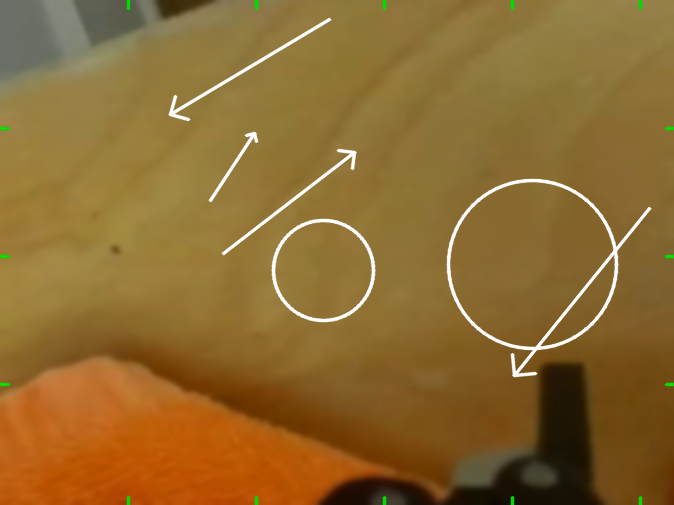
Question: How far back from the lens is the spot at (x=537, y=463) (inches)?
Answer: 4.8 in

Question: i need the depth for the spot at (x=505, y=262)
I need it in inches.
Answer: 6.9 in

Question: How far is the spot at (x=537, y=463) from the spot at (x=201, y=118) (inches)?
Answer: 3.6 in

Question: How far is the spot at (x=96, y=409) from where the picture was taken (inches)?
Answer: 6.8 in

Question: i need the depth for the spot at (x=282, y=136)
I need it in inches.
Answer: 7.1 in

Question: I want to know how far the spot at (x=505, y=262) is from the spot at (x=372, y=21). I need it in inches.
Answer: 1.9 in

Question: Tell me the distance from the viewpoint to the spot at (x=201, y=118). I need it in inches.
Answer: 7.2 in

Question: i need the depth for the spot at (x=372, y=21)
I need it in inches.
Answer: 6.9 in

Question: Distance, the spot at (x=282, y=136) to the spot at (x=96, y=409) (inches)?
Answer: 2.2 in

